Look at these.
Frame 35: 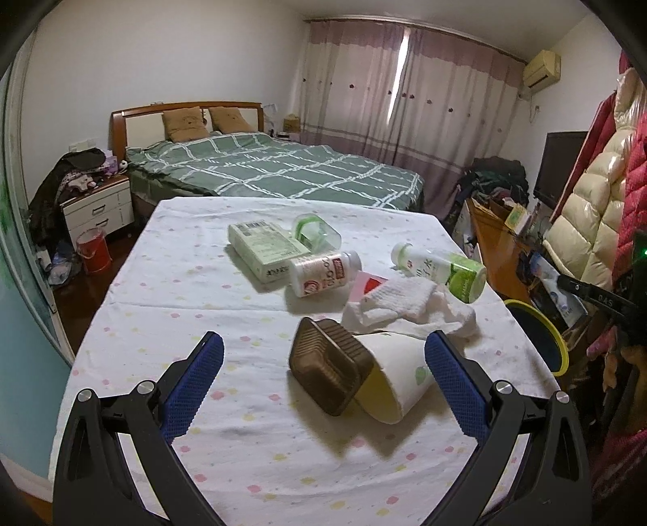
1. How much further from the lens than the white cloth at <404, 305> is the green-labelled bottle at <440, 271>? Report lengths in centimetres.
7.2
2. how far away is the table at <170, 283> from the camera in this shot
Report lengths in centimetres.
28.2
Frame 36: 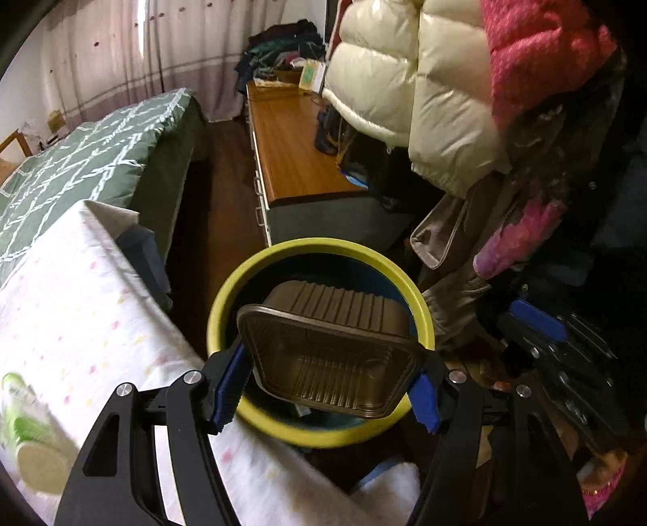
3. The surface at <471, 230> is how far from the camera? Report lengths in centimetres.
30.9
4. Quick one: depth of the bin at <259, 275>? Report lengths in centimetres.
29.1
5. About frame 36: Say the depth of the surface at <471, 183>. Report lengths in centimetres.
25.6
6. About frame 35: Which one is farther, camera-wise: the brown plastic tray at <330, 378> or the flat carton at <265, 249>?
flat carton
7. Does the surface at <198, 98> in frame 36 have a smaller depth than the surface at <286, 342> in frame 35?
No
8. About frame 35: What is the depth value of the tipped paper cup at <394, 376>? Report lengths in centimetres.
16.6
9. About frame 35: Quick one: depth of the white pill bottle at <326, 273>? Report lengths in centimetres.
28.7
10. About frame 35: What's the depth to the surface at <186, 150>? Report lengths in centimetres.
161.0
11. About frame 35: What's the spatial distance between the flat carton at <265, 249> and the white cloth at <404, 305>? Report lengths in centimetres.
19.0
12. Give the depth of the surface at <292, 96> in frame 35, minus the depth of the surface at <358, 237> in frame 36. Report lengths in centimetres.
231.1
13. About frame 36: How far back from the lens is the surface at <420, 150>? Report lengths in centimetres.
25.2
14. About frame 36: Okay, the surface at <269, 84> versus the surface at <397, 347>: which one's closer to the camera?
surface at <397, 347>
